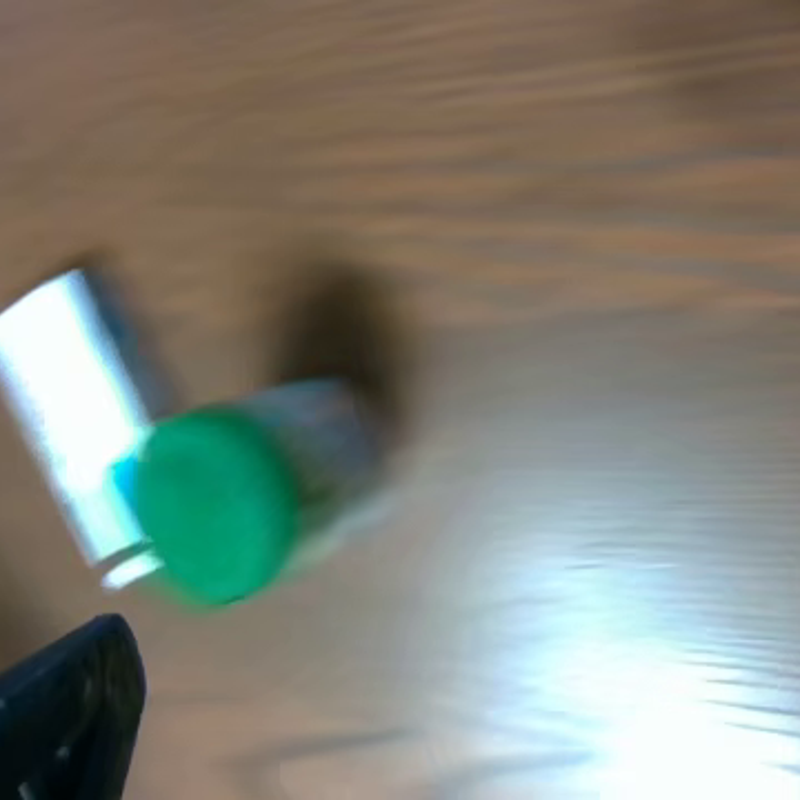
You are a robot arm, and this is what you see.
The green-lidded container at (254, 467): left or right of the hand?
left
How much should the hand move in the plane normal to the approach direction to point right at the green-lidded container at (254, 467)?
left by 75 millimetres, down by 44 millimetres
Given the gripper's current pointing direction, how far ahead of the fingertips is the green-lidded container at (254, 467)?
127 millimetres
